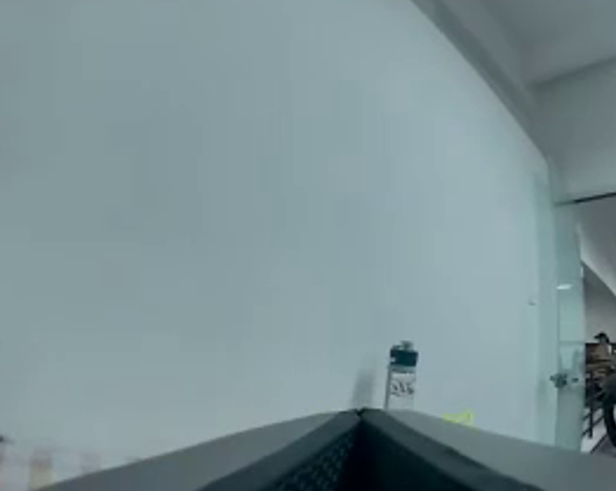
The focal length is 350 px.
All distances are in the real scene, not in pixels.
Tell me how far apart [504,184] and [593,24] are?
1.882 meters

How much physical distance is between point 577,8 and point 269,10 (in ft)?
8.442

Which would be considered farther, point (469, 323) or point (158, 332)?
point (469, 323)

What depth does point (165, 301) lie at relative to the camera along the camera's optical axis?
638mm

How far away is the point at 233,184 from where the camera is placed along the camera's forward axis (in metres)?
0.745

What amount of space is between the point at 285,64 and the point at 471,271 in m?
0.991

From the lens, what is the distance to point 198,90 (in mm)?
714

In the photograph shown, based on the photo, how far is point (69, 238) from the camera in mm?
555

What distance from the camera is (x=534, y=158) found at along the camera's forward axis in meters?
1.969

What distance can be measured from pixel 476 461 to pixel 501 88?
9.148ft

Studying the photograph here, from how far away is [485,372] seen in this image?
4.140ft

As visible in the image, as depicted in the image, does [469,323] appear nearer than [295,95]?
No

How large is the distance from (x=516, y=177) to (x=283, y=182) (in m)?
1.498

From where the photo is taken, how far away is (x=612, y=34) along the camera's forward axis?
191.8cm

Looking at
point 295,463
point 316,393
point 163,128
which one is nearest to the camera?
point 295,463

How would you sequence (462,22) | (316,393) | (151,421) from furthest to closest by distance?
(462,22) → (316,393) → (151,421)

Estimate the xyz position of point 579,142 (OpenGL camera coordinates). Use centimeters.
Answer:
(232.3, 89.9, -244.5)

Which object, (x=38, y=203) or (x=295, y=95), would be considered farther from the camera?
(x=295, y=95)

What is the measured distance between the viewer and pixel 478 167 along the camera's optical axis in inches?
56.06

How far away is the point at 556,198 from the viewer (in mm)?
2072

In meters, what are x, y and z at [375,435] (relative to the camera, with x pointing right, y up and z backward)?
(0.017, -0.054, -0.092)

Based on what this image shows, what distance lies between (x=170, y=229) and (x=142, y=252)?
0.068 m

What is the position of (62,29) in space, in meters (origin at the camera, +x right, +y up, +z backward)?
(-0.478, 0.395, -0.555)
